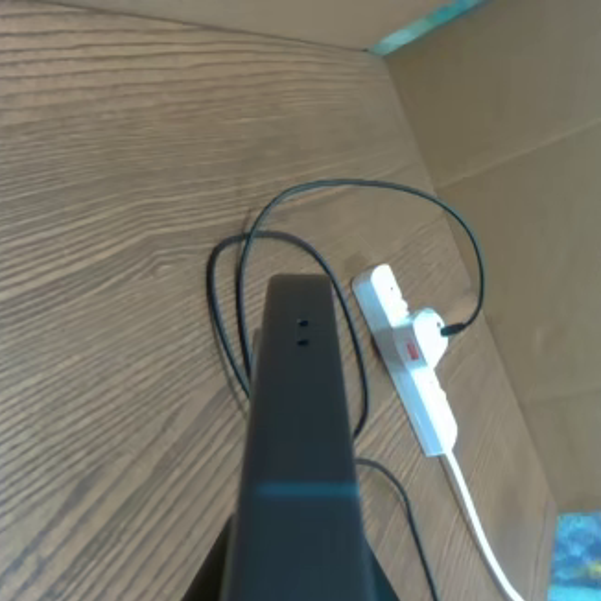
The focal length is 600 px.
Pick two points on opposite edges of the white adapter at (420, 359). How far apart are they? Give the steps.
Physical size ≈ 20.4 cm
Opposite edges: (380, 266), (455, 437)
Size in the image = √((455 - 380)² + (437 - 266)²) = 187 px
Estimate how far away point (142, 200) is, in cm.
38.8
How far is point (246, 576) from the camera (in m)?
0.064
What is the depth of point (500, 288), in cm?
94.2
